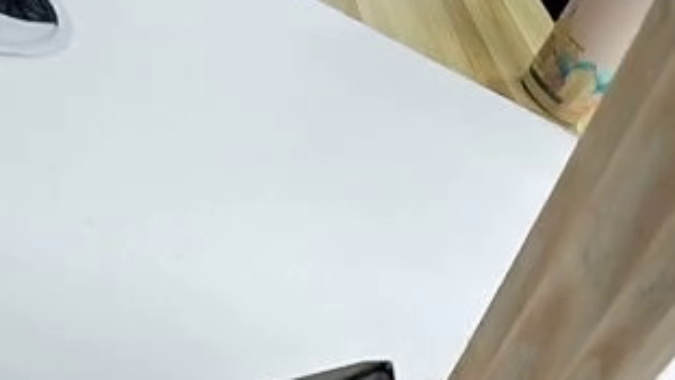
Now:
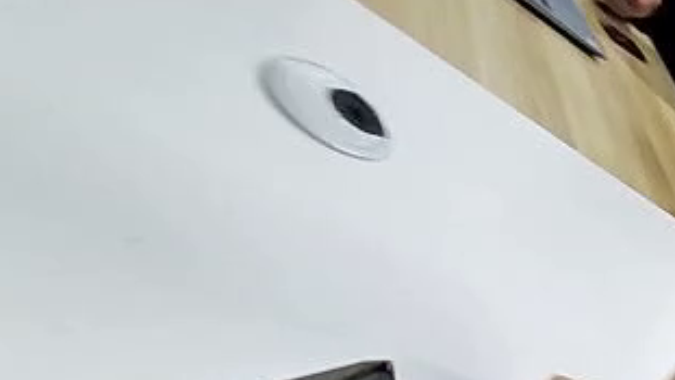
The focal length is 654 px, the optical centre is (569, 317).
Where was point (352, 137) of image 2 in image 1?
[1, 30]
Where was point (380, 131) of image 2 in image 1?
[50, 16]
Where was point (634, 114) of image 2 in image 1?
out of view
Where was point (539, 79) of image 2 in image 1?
out of view
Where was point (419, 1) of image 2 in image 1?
out of view
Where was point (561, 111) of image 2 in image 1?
out of view
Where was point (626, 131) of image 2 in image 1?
out of view
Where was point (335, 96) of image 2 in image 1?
out of view
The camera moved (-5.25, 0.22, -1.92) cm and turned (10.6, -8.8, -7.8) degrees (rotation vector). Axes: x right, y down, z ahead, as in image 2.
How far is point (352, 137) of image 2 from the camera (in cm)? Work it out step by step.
In image 1: (1, 30)
Lens distortion: small
Corrected for the turn = (1, 30) rotated by (-10.6, 8.8, 7.8) degrees = (214, 131)
Shift in x = 214 - 352 = -138 px
Pixels from centre = 214 - 569 = -355 px
Depth = (focal length × move right - pixels from centre × move ahead) / shift = (654 × (-5.25) - (-355) × (-1.92)) / (-138) = (-3433.5 - 681.6) / (-138) = -4115.1 / (-138) = 29.8 cm
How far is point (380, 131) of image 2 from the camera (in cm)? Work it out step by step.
In image 1: (50, 16)
Lens distortion: small
Corrected for the turn = (50, 16) rotated by (-10.6, 8.8, 7.8) degrees = (254, 123)
Shift in x = 254 - 380 = -126 px
Pixels from centre = 254 - 569 = -315 px
Depth = (focal length × move right - pixels from centre × move ahead) / shift = (654 × (-5.25) - (-315) × (-1.92)) / (-126) = (-3433.5 - 604.8) / (-126) = -4038.3 / (-126) = 32.1 cm
